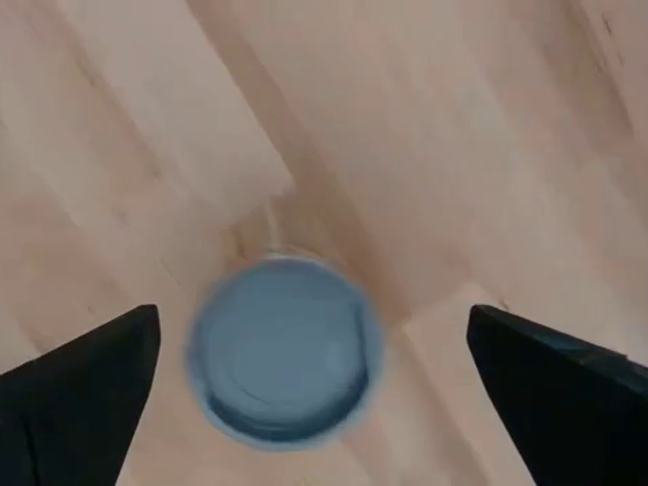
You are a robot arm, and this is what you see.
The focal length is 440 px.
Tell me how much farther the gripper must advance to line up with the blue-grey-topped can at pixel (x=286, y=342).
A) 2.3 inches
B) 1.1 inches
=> B
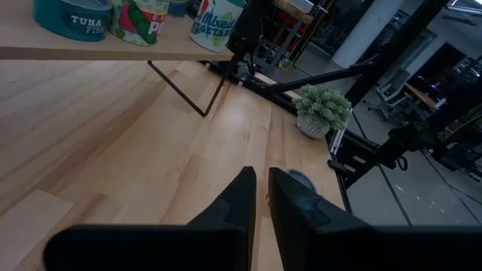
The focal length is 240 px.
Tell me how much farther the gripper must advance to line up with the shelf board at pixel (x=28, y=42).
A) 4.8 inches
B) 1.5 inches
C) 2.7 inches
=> A
